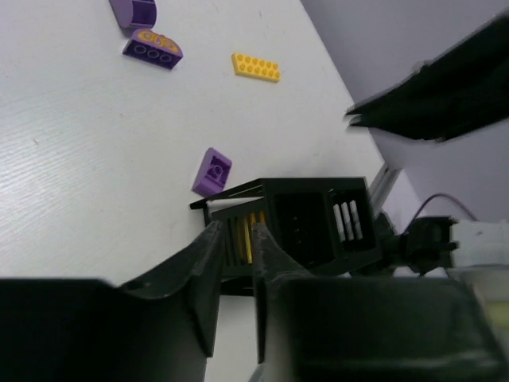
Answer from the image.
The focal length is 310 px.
Work out how far the gripper fingertips are from the purple brick at pixel (216,166). -> 256 millimetres
